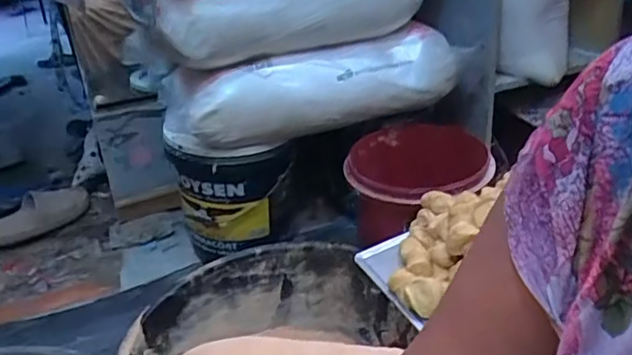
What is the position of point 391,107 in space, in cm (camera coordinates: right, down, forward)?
(15.7, -14.7, 117.7)

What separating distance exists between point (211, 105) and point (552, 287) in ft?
2.909

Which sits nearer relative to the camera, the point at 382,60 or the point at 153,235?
the point at 382,60

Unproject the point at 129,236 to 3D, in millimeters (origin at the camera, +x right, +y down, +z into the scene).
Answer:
(-495, 158, 1497)

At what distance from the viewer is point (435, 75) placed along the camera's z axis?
118.2cm

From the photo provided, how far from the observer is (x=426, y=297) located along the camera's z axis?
2.381ft

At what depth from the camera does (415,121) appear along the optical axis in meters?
1.205

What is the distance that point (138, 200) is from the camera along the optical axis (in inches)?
60.62

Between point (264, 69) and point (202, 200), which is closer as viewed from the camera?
point (264, 69)

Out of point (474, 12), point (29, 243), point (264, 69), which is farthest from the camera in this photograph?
point (29, 243)

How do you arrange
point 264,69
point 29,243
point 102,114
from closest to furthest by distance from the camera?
point 264,69, point 102,114, point 29,243

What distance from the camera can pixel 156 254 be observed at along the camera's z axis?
144.4 centimetres

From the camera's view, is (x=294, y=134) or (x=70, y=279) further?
(x=70, y=279)

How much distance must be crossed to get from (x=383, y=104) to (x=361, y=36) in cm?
14.8

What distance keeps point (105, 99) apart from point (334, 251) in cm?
143.1

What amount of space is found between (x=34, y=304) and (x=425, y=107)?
990mm

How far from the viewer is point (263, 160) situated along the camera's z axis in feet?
3.825

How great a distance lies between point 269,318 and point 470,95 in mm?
643

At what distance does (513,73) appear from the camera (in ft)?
4.034

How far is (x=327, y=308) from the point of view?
1.153 m

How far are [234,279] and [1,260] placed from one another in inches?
28.58

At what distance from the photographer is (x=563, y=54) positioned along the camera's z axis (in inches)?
50.41

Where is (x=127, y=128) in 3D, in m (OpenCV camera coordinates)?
(-0.469, -0.121, 1.399)
